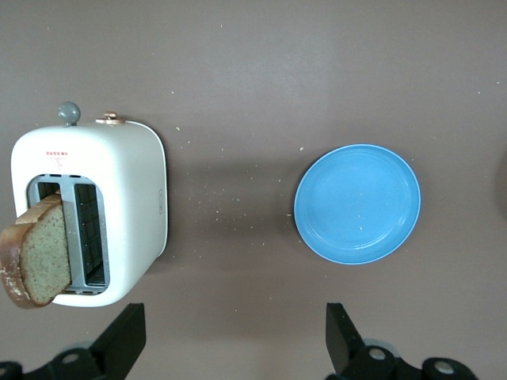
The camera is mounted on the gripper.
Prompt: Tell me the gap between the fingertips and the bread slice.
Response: 10.3 inches

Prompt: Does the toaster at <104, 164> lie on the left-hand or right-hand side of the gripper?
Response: Left

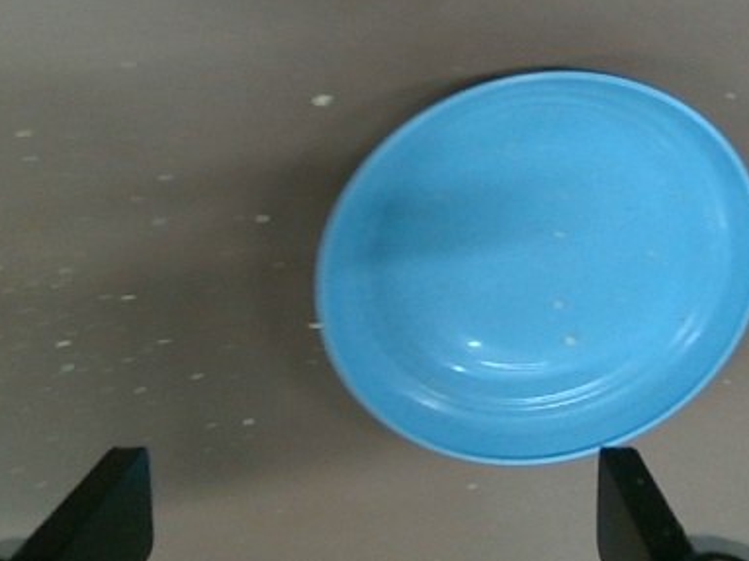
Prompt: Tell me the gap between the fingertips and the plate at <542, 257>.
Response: 7.8 inches

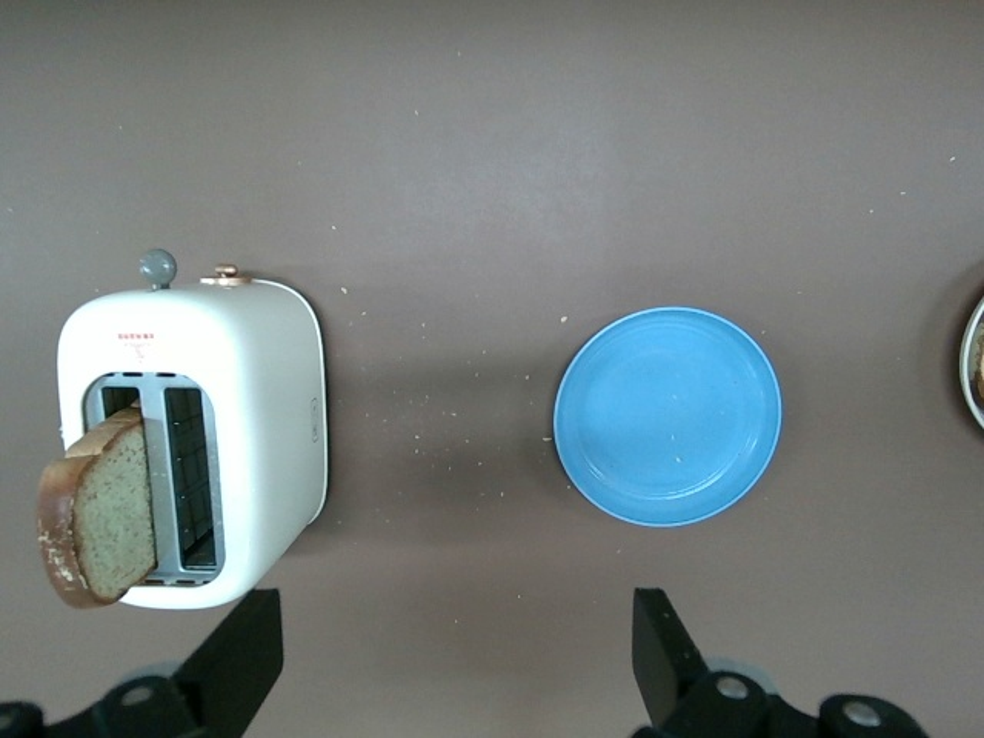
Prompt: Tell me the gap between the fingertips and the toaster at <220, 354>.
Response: 11.2 inches

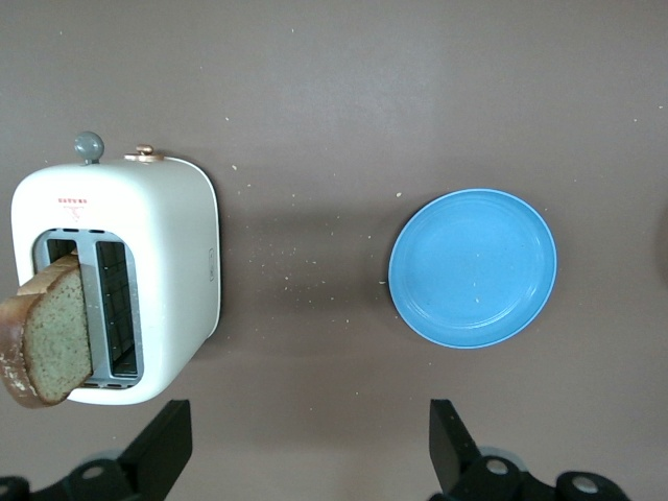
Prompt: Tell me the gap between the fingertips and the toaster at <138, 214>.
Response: 9.7 inches

